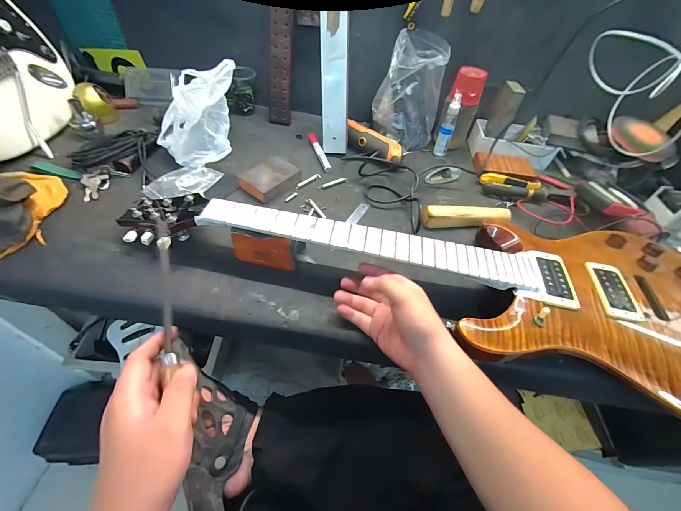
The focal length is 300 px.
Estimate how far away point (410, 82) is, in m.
0.600
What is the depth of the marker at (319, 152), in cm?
67.8
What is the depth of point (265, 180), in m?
0.576
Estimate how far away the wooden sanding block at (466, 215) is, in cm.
55.8
